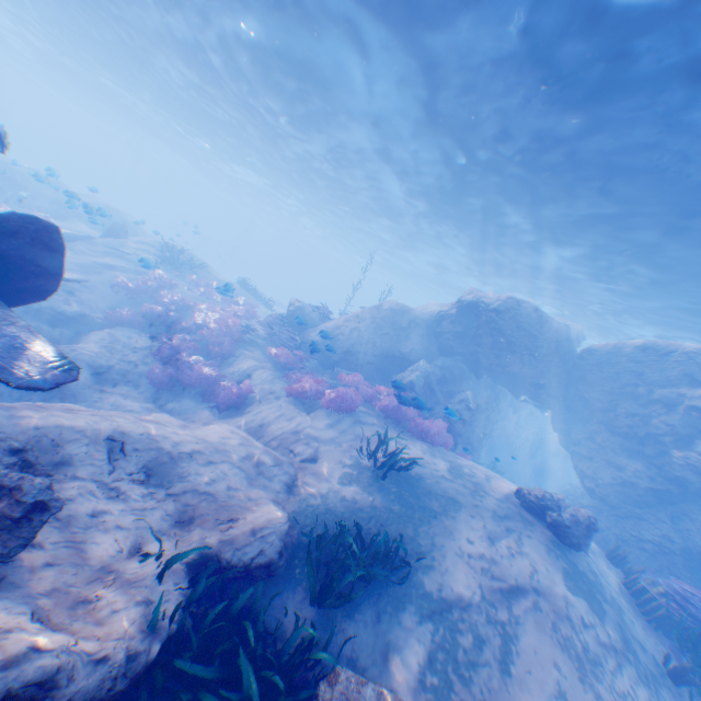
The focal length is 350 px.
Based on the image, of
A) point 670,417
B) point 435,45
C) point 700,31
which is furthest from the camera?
point 670,417

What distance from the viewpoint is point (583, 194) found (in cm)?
1325

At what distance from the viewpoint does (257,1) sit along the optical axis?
487 inches

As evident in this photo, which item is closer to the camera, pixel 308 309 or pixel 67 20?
pixel 308 309

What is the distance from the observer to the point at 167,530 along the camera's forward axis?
5.55 meters

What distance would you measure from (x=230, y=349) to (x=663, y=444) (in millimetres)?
16891

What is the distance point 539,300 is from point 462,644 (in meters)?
27.9

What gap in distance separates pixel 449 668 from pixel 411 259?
3588 cm

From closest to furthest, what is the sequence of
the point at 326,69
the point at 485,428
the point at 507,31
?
1. the point at 507,31
2. the point at 326,69
3. the point at 485,428

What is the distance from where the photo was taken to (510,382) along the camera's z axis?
17219 mm

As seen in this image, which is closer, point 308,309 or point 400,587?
point 400,587

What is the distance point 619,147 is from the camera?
10.4 meters

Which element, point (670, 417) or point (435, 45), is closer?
point (435, 45)

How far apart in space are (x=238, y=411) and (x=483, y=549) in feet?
26.0

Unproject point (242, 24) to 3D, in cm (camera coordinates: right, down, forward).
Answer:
(-433, -1307, 1406)

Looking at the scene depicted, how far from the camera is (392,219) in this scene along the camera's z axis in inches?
1104

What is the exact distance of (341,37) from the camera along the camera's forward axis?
39.3ft

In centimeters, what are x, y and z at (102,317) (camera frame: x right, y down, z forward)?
(-1052, -142, 1486)

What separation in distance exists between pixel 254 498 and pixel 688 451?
47.5 feet

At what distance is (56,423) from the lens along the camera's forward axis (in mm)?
5633

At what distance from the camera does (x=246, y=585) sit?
17.7 ft

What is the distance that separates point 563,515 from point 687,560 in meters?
7.14

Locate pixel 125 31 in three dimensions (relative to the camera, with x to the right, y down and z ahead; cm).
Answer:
(-1299, -1843, 2023)
